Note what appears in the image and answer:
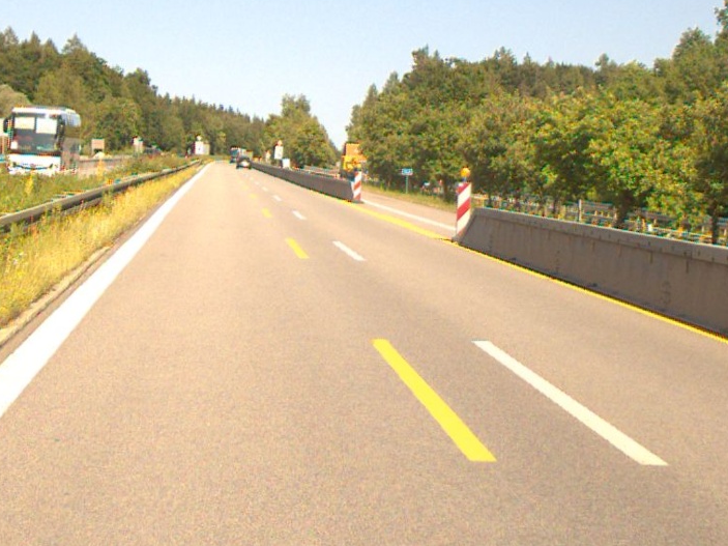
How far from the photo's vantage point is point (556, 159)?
5287 cm

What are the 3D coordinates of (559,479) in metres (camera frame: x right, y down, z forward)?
(0.97, 0.98, 8.53)

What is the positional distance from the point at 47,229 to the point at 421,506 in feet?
48.8

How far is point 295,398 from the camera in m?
11.2

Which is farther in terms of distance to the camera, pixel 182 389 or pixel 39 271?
pixel 39 271

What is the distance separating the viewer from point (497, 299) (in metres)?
19.7

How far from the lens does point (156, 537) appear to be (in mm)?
7018

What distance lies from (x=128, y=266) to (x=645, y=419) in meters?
13.9

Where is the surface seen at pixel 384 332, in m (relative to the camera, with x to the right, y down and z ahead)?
(0.18, 0.52, 15.60)

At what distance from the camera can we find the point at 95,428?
9694mm

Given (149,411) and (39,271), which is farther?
(39,271)

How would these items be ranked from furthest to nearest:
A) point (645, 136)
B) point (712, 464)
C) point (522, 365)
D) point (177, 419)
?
point (645, 136) → point (522, 365) → point (177, 419) → point (712, 464)

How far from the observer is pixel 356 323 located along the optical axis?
1636 centimetres

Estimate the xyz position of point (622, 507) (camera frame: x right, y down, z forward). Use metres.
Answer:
(1.18, 1.02, 7.83)

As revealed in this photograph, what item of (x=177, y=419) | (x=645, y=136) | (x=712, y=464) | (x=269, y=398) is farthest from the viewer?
(x=645, y=136)

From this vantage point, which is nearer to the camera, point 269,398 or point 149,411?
point 149,411

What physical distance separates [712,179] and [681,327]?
18.3m

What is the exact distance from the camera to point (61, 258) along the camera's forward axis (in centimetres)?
2012

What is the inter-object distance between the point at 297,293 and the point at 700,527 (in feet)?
41.1

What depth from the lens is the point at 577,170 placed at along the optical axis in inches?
2011

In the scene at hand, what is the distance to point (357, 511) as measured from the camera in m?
7.61

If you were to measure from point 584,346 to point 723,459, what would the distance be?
5.50 m

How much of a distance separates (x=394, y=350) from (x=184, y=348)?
1745mm
